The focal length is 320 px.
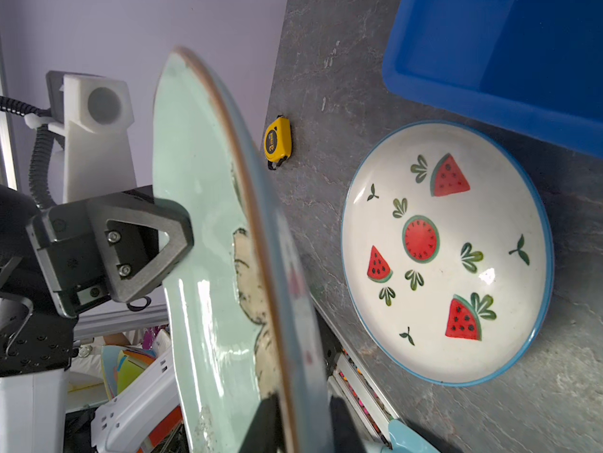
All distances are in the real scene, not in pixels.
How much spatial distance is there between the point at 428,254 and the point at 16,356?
0.36m

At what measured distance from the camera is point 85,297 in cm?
20.9

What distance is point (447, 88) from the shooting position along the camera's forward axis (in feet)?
0.60

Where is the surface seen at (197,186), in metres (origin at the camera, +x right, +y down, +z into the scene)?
(-0.053, -0.019, 0.165)

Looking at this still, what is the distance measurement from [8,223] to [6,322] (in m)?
0.08

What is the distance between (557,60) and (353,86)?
212 mm

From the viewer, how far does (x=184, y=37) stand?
0.50 metres

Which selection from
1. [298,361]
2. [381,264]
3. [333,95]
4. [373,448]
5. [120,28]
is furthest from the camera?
[120,28]

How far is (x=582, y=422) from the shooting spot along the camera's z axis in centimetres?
21.2

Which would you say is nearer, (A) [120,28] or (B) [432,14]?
(B) [432,14]

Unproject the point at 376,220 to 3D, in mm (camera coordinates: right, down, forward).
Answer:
(79, -6, 339)

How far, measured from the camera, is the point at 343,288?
0.42m

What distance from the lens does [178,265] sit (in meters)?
0.20

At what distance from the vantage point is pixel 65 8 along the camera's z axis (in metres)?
0.43

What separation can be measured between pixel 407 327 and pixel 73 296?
27.4 cm

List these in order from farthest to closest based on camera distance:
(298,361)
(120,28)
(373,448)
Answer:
(120,28), (373,448), (298,361)

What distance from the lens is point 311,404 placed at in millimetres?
63

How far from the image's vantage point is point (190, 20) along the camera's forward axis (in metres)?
0.50

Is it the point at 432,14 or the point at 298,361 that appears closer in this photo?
the point at 298,361

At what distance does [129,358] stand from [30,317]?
56.3 centimetres

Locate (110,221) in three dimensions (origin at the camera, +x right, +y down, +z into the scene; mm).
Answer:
(-120, -3, 202)

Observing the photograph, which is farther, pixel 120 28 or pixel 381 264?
pixel 120 28

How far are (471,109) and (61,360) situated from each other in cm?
37.3
